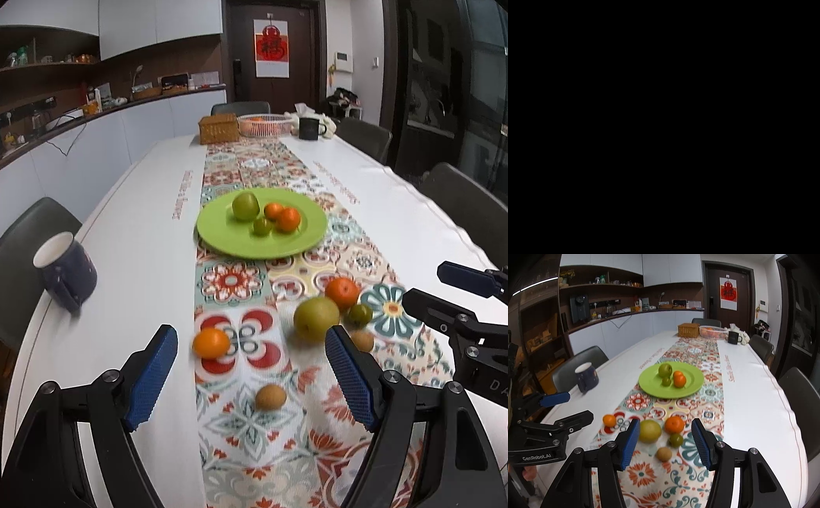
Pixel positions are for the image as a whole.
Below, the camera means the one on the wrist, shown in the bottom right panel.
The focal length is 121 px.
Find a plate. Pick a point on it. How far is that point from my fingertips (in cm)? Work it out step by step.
Where the fingertips would meet: at (666, 421), depth ~ 12.9 cm
Plate: at (652, 389), depth ~ 36.3 cm
Forward = object depth - fingertip depth = 36.3 - 12.9 = 23.4 cm
Right of the fingertips ~ -4.1 cm
Down from the fingertips ~ -3.4 cm
Distance = sqrt(forward**2 + right**2 + down**2) = sqrt(23.4**2 + (-4.1)**2 + (-3.4)**2) = 24.0 cm
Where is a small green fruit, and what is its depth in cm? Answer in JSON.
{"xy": [675, 440], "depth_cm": 21.6}
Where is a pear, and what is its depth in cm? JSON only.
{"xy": [649, 431], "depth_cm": 21.4}
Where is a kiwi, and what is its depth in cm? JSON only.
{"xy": [664, 453], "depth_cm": 19.5}
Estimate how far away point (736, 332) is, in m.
0.745
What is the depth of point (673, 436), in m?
0.222
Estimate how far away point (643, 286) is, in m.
1.554
